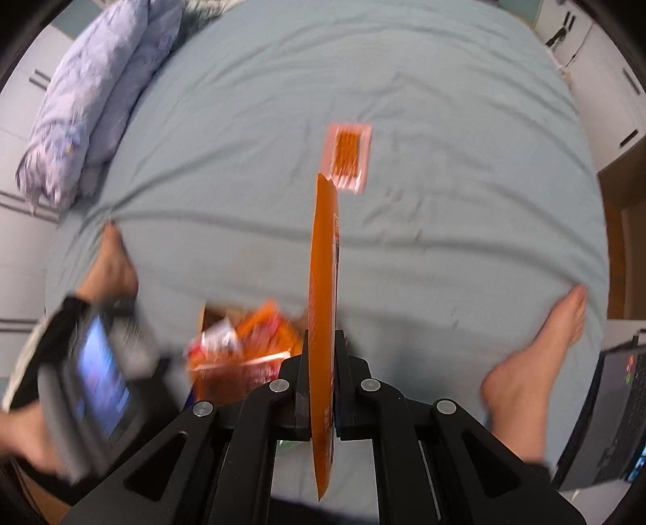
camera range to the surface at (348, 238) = 0.324 m.
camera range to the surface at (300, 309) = 0.323 m.
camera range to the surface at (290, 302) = 0.329 m.
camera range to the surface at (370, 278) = 0.314 m.
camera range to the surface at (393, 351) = 0.294 m.
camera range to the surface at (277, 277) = 0.340 m.
